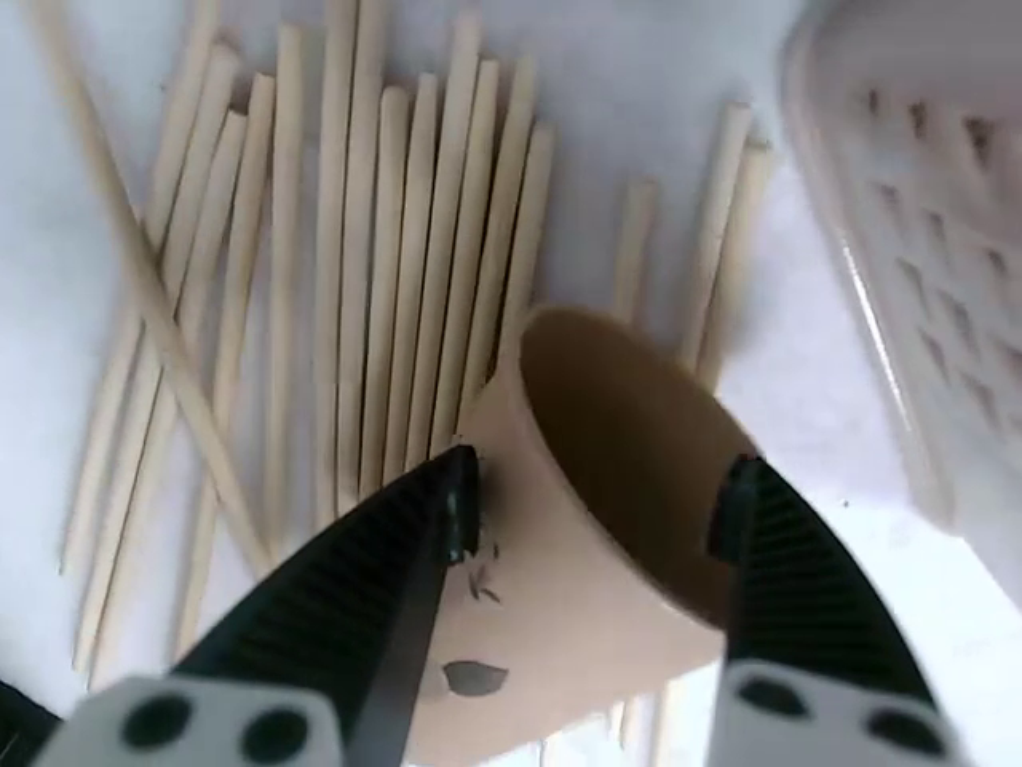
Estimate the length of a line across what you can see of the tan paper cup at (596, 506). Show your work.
Real size: about 8.3 cm
Edge pixels: (559, 728), (627, 329)
Size in the image = sqrt((627 - 559)^2 + (728 - 329)^2) = 405 px
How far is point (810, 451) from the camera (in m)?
0.195
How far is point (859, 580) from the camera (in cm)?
9.7
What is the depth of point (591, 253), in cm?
16.9
